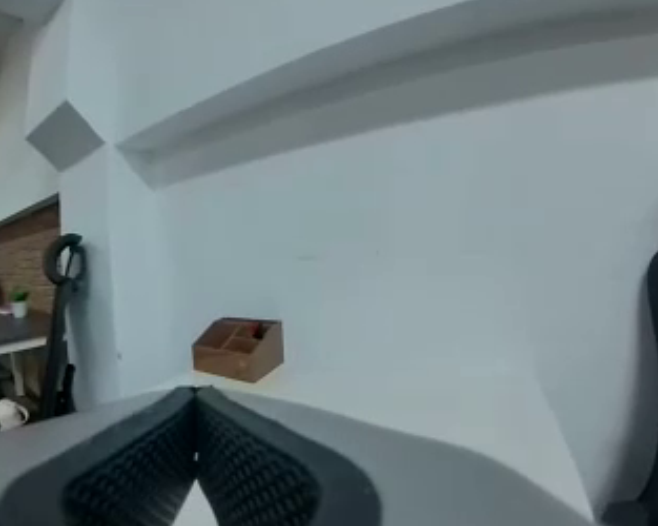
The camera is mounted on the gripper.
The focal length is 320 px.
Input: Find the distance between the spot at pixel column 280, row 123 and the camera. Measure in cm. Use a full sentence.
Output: Along the camera's viewing axis, the spot at pixel column 280, row 123 is 82.3 centimeters out.
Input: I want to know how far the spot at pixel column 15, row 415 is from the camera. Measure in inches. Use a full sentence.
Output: Measured from the camera, the spot at pixel column 15, row 415 is 25.2 inches away.
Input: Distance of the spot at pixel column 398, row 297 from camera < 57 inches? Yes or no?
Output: Yes.
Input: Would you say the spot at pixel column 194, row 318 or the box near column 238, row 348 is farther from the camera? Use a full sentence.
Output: Of the spot at pixel column 194, row 318 and the box near column 238, row 348, the more distant from the viewpoint is the spot at pixel column 194, row 318.
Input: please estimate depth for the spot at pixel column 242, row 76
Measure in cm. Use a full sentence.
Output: The z-distance from the camera to the spot at pixel column 242, row 76 is 66.7 centimeters.
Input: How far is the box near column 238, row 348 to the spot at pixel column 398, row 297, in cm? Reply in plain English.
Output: Straight-line distance, the box near column 238, row 348 to the spot at pixel column 398, row 297: 40.9 centimeters.
